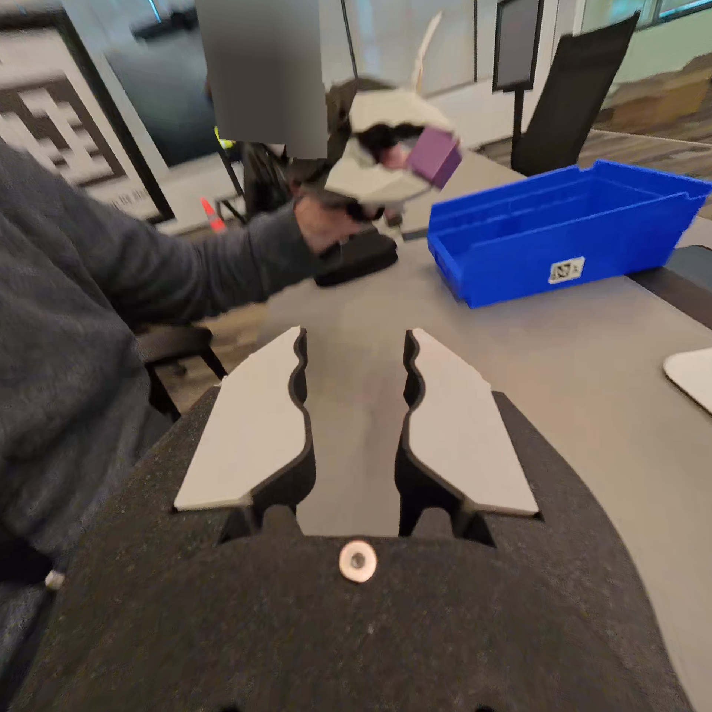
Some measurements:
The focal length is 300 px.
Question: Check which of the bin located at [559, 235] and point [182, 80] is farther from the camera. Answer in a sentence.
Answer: Of the two, the bin located at [559, 235] and point [182, 80], the farther is point [182, 80].

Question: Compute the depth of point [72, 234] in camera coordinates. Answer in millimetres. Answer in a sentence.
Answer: The camera's distance to point [72, 234] comes out to 302mm.

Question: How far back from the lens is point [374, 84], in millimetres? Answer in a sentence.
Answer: Point [374, 84] is at a depth of 228mm.

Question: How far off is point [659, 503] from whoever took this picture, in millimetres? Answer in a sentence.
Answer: The estimated depth of point [659, 503] from the camera is 218mm.

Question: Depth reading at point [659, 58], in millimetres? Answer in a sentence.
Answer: The distance between the lens and point [659, 58] is 3482mm.

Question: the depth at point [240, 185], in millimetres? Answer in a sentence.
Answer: The distance from the camera to point [240, 185] is 3547mm.

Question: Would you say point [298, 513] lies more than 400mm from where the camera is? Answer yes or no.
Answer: No

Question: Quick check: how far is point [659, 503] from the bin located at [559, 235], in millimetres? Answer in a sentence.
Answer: The direct distance between point [659, 503] and the bin located at [559, 235] works out to 299mm.

